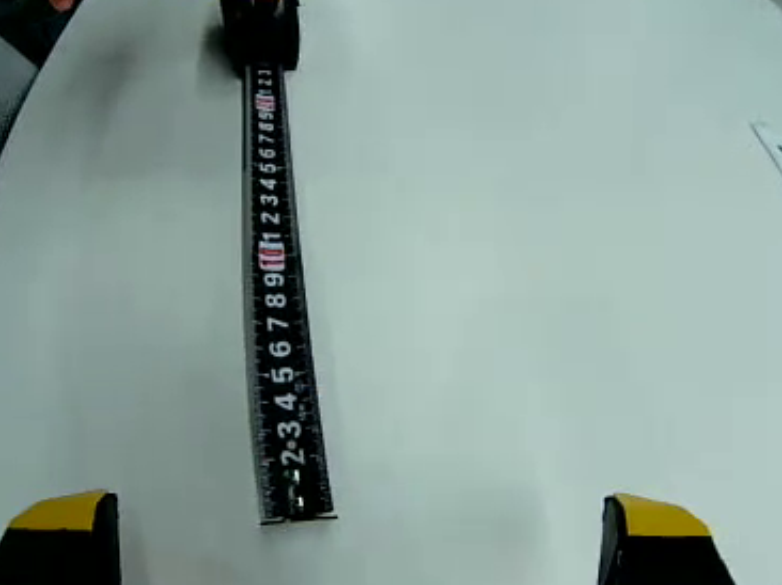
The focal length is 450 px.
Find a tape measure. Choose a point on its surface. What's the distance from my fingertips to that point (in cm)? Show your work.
Where the fingertips would meet: at (374, 482), depth ~ 12.5 cm
Tape measure: at (287, 432), depth ~ 14.9 cm
Ahead = object depth - fingertip depth = 14.9 - 12.5 = 2.4 cm
Right of the fingertips ~ -3.0 cm
Down from the fingertips ~ -0.8 cm
Total distance = sqrt(ahead**2 + right**2 + down**2) = sqrt(2.4**2 + (-3.0)**2 + (-0.8)**2) = 3.9 cm
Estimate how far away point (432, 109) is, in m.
0.228
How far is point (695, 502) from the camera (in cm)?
13.7
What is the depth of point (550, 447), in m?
0.154
